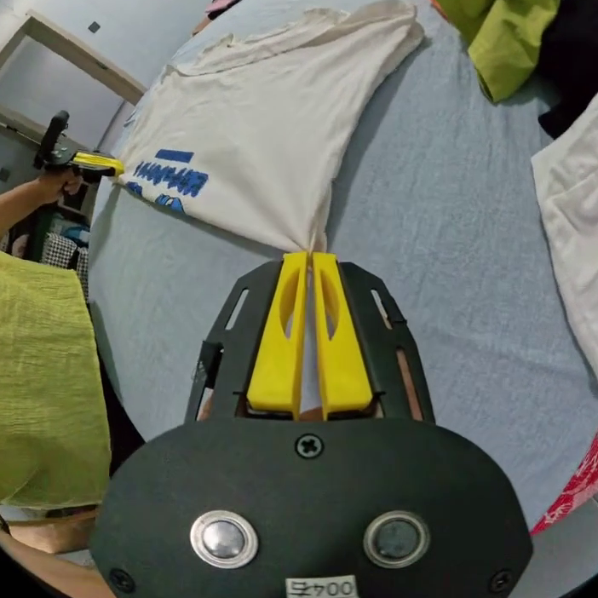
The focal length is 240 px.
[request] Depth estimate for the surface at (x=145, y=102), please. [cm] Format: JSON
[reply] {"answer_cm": 46}
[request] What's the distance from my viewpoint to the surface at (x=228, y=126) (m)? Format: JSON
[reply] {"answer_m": 0.26}
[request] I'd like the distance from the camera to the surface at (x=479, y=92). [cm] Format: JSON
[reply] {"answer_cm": 13}
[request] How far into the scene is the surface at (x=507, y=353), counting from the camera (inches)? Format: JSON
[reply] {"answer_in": 5}
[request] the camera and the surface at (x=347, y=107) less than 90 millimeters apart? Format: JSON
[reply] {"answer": false}
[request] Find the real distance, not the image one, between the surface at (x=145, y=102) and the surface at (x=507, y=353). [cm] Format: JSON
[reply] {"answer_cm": 93}
